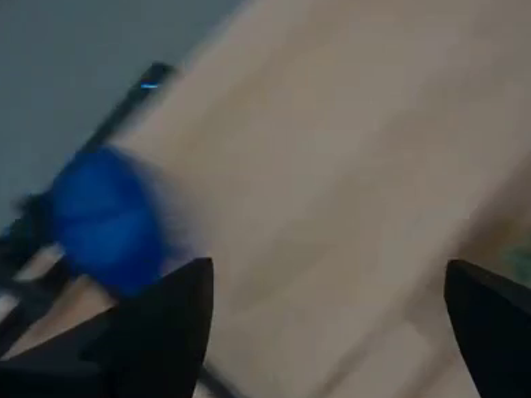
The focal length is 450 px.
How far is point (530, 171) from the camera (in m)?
0.423
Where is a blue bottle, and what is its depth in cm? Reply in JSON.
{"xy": [110, 219], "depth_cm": 18.0}
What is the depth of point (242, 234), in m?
0.270
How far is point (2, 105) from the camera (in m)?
1.232
